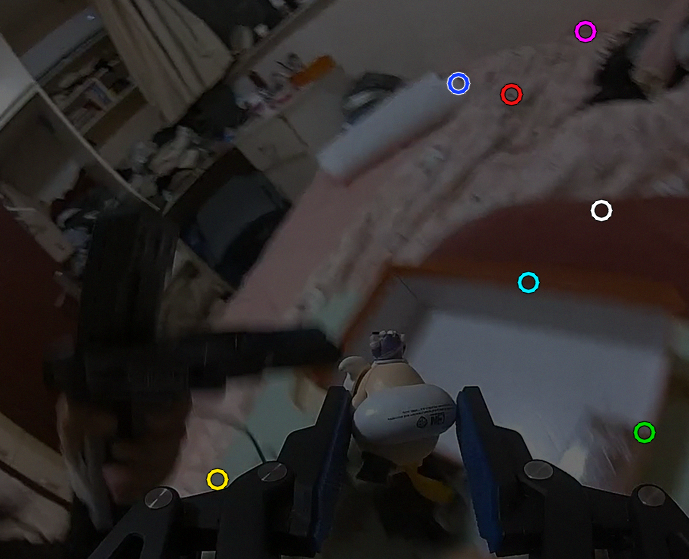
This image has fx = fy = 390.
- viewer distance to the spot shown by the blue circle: 100.0 cm
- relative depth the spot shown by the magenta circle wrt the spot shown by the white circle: 50.4 cm
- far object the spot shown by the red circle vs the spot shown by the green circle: the spot shown by the red circle
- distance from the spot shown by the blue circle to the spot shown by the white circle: 90.5 cm
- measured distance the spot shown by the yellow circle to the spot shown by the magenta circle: 131.4 cm
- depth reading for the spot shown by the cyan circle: 22.9 cm
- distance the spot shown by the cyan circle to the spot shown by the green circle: 12.3 cm
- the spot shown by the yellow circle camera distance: 36.9 cm
